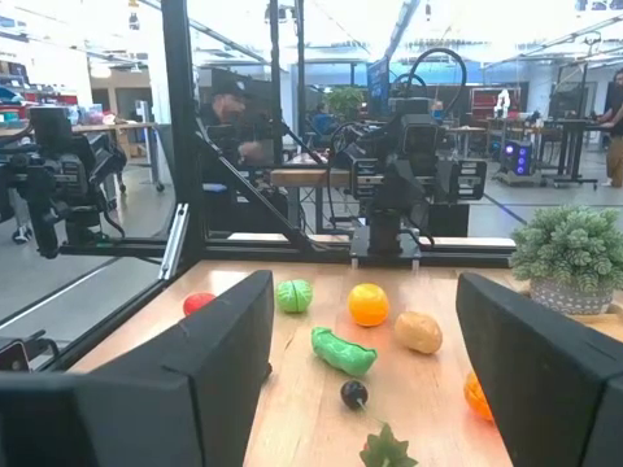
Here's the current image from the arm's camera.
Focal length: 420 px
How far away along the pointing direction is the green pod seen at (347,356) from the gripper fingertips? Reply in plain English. To be level with the green pod seen at (347,356), the gripper must still advance 26.3 cm.
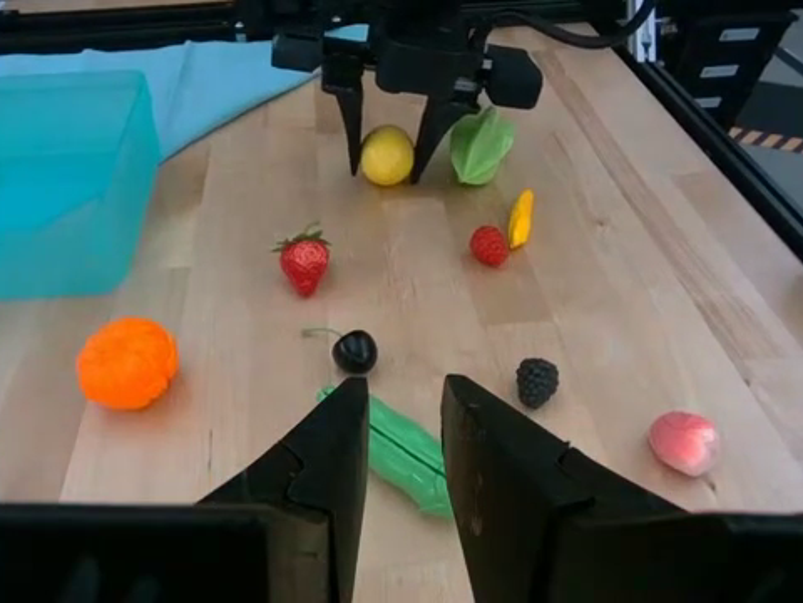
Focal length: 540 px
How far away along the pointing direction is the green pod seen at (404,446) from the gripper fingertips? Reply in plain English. To be level with the green pod seen at (404,446), the gripper must still advance 11.9 cm.
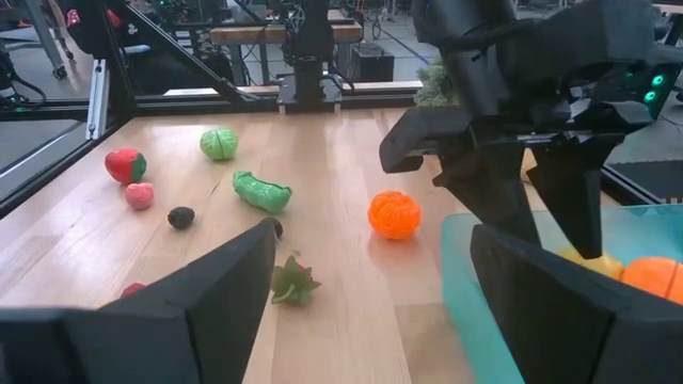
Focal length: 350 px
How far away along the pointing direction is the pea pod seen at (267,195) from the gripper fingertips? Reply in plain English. To be level with the pea pod seen at (267,195), the gripper must still advance 25.7 cm.
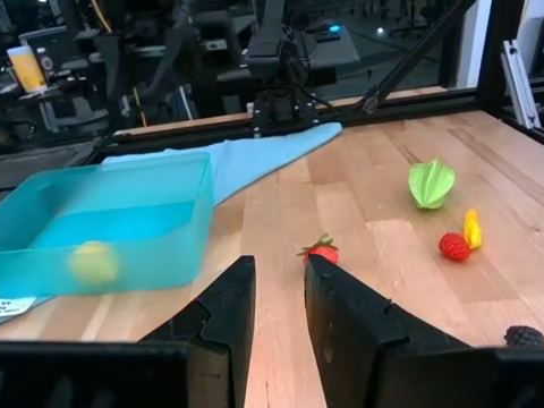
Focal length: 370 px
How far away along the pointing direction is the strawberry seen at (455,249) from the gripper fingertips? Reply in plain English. To be level with the strawberry seen at (455,249), the gripper must still advance 20.2 cm.
